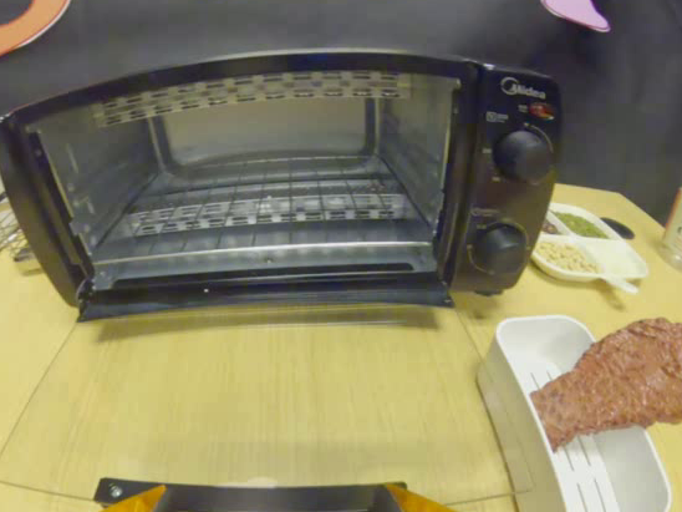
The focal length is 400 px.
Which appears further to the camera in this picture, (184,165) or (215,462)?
(184,165)

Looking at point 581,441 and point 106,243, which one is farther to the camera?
point 106,243

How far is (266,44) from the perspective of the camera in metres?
0.509

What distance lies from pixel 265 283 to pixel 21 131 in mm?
204

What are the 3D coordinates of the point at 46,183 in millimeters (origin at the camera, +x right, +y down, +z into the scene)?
(-179, -65, 200)

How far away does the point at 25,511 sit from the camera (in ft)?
0.410

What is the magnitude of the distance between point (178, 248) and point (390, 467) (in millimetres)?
232

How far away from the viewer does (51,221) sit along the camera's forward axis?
21.2 cm

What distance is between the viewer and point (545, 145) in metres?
0.208

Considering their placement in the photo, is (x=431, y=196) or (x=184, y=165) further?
(x=184, y=165)

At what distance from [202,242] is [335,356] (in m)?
0.148

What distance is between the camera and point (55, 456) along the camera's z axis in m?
0.163

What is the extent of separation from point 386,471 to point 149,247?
24.7 centimetres

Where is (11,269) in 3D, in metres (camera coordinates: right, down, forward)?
(-0.375, -0.006, 0.350)

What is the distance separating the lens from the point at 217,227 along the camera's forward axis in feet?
1.060

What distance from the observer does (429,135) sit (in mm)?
259

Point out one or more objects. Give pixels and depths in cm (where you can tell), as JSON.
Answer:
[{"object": "toaster oven", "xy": [279, 183], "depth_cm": 39.7}, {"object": "glass door", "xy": [255, 401]}, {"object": "door handle", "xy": [253, 498], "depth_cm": 12.4}, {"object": "white tray", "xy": [597, 487], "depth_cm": 15.8}]

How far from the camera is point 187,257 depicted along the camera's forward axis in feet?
0.910
